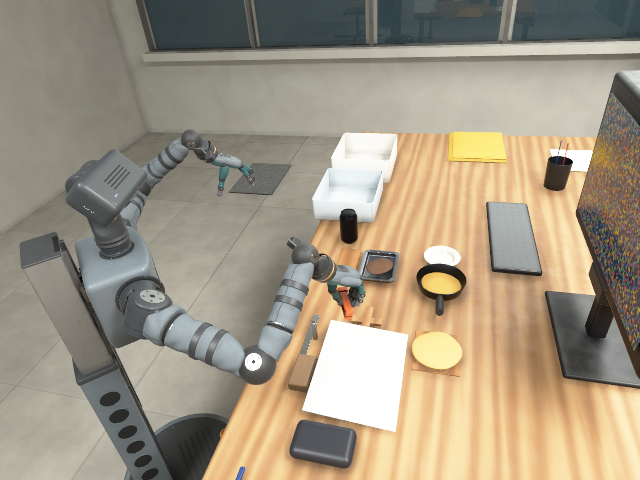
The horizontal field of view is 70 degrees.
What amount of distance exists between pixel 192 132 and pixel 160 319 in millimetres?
650

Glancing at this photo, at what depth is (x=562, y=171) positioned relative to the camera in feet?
5.86

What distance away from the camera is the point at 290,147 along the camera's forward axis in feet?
14.43

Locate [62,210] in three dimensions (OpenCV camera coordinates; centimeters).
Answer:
(-208.7, -23.9, 368.5)

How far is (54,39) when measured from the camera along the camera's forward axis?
3761 mm

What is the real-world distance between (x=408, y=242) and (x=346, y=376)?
25.09 inches

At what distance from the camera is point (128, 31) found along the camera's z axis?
14.558 ft

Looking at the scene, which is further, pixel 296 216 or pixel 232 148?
pixel 232 148

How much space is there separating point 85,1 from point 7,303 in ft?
9.27

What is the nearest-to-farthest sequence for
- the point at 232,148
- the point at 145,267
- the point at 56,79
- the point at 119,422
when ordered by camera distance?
the point at 145,267, the point at 119,422, the point at 56,79, the point at 232,148

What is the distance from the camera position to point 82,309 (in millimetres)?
1053

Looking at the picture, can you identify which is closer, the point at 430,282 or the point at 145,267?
the point at 145,267

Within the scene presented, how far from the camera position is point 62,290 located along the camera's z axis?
100.8cm

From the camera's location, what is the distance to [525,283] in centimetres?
140.4

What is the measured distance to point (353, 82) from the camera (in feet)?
13.72

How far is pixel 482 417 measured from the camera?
41.06 inches

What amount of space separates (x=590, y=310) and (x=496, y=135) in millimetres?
1344

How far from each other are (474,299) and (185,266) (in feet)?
6.75

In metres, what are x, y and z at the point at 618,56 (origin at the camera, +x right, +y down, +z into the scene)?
(2.336, -1.436, 3.559)

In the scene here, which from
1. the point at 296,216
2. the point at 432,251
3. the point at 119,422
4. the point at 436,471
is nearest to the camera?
the point at 436,471

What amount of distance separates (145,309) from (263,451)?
0.41 meters

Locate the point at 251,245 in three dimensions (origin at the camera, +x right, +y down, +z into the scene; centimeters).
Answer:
(-46.3, 3.7, 307.3)

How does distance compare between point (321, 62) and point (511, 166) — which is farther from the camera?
point (321, 62)
